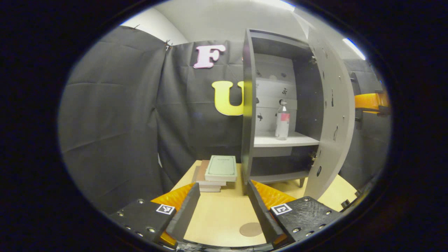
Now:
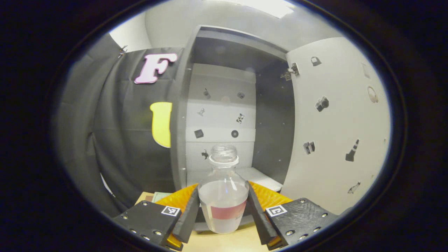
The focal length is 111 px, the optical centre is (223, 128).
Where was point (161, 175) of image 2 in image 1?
[220, 140]
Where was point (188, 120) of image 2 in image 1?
hidden
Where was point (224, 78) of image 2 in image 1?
[270, 62]
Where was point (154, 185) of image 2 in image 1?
[210, 151]
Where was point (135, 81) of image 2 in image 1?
[194, 66]
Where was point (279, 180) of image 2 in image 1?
[315, 137]
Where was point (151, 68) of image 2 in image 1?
[206, 57]
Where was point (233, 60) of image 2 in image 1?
[274, 49]
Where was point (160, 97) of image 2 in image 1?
[219, 77]
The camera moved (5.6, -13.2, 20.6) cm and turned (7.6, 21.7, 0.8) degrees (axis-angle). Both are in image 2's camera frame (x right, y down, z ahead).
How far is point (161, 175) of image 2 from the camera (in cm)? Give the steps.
Match in image 1: (220, 140)
Lens distortion: too large to triangulate
Depth by eye ≈ 58.9 cm
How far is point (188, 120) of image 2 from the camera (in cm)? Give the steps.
Match in image 1: hidden, so can't triangulate
Depth by eye ≈ 49.3 cm
